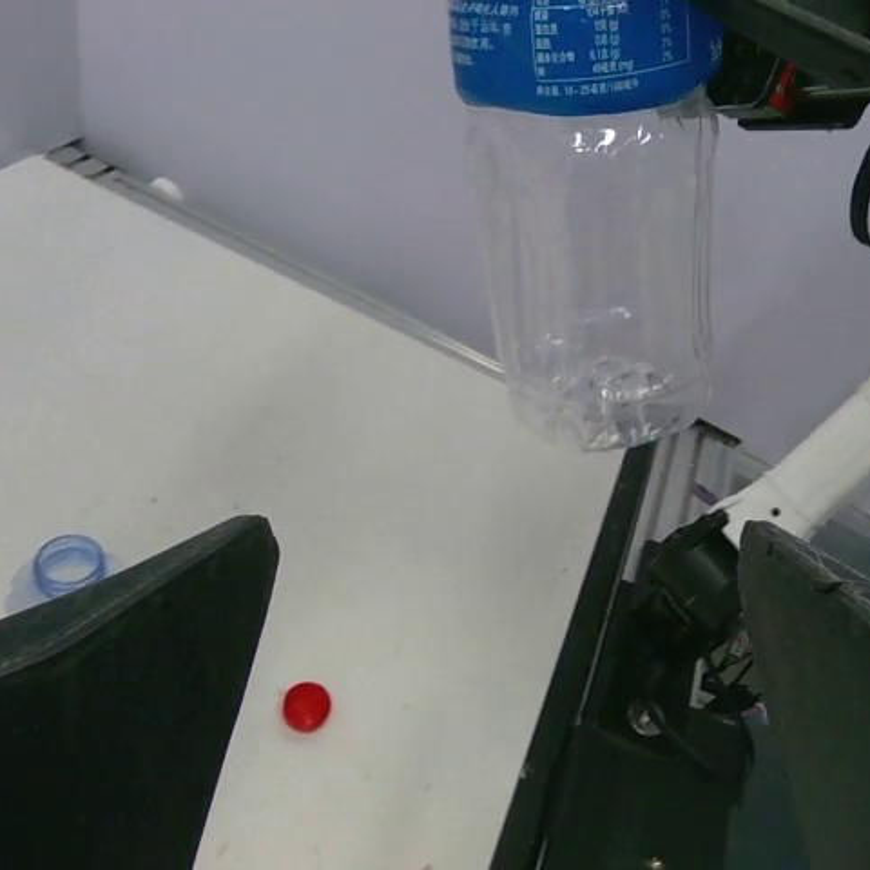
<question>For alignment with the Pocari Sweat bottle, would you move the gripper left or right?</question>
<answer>For the Pocari Sweat bottle, it's right.</answer>
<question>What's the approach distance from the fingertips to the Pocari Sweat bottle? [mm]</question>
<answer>Estimated 91 mm.</answer>
